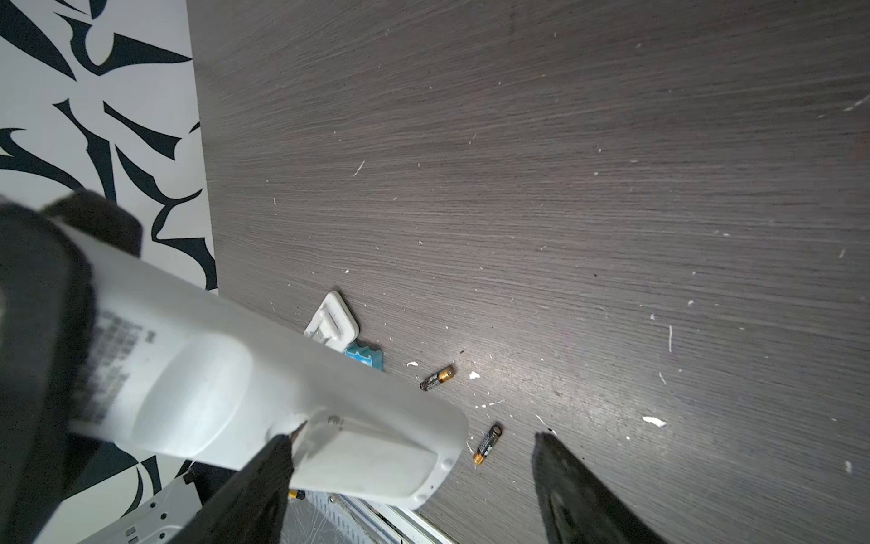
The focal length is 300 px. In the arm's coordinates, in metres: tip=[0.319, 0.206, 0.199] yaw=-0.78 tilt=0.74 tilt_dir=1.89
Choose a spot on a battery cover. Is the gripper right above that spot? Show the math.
Battery cover: at (367, 453)
Where the gripper would land: (561, 313)
Gap right in the image ≈ -0.024 m
Gap up in the image ≈ -0.014 m
Image right, in the arm's axes = (cos(yaw), sin(yaw)) = (cos(-0.78), sin(-0.78)) = (0.711, -0.703)
Image up, in the arm's axes = (-sin(yaw), cos(yaw)) = (0.703, 0.711)
Move = gap right × image right + gap up × image up = -0.024 × (0.711, -0.703) + (-0.014) × (0.703, 0.711) = (-0.027, 0.007) m
Goal = tip + move = (0.319, 0.206) + (-0.027, 0.007) = (0.292, 0.213) m
Distance to move = √((-0.027)² + 0.007²) = 0.028 m
Lined up (within 0.02 m)? 0.028 ≥ 0.02, so no
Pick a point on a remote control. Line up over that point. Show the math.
Remote control: at (212, 376)
Where the gripper would land: (561, 313)
Gap right in the image ≈ -0.044 m
Gap up in the image ≈ 0.024 m, after correcting for the viewing angle (in raw pixels, the point is below the landing spot)
Image right, in the arm's axes = (cos(yaw), sin(yaw)) = (cos(-0.78), sin(-0.78)) = (0.711, -0.703)
Image up, in the arm's axes = (-sin(yaw), cos(yaw)) = (0.703, 0.711)
Move = gap right × image right + gap up × image up = -0.044 × (0.711, -0.703) + 0.024 × (0.703, 0.711) = (-0.014, 0.048) m
Goal = tip + move = (0.319, 0.206) + (-0.014, 0.048) = (0.305, 0.254) m
Distance to move = √((-0.014)² + 0.048²) = 0.050 m
Lined up to begin with (within 0.02 m)? 0.050 ≥ 0.02, so no
